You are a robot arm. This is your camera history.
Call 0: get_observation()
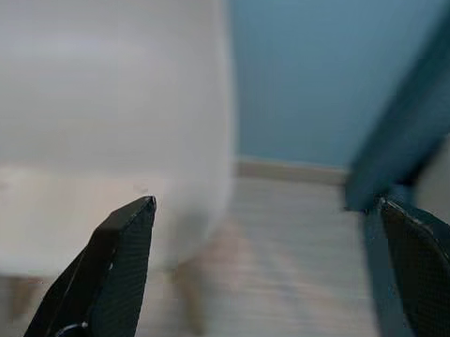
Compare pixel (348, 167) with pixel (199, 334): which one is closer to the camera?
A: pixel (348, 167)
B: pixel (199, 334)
B: pixel (199, 334)

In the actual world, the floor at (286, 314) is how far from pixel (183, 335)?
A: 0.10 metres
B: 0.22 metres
B: 0.22 metres

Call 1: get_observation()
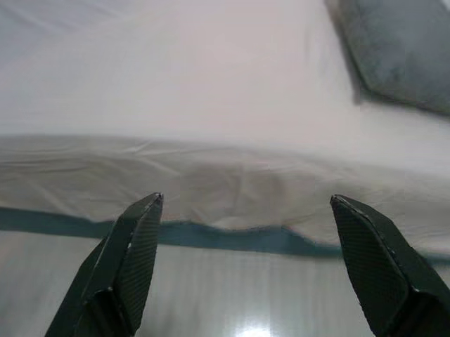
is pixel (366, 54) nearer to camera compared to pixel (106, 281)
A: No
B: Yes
A: No

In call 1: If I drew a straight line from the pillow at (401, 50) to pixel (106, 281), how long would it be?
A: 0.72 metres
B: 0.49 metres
B: 0.49 metres

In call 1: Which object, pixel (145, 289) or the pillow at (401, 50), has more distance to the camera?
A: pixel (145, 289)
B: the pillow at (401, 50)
B: the pillow at (401, 50)

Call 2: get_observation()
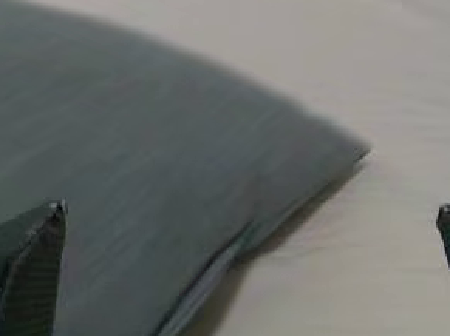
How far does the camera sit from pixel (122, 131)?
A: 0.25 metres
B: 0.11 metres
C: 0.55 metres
A: 0.25 metres

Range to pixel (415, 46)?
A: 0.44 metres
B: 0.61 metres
A: 0.44 metres

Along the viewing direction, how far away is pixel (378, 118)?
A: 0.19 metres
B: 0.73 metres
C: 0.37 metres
C: 0.37 metres

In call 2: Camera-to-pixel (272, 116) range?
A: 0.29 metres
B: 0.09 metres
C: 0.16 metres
A: 0.29 metres

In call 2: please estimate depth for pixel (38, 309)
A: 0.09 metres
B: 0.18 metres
A: 0.09 metres

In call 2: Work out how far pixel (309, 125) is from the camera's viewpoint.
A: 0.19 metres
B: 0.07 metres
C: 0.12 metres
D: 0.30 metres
D: 0.30 metres

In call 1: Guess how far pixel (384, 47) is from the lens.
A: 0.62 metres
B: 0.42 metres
B: 0.42 metres

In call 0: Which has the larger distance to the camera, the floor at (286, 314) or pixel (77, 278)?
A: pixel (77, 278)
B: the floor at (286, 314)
B: the floor at (286, 314)

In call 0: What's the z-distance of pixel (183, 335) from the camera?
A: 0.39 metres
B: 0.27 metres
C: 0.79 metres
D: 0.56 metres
C: 0.79 metres

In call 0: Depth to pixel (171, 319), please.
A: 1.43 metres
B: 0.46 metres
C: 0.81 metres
C: 0.81 metres

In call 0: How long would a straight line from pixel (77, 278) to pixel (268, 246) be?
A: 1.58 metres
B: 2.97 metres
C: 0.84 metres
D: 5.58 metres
C: 0.84 metres

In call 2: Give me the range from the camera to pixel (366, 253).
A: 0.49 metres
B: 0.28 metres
B: 0.28 metres

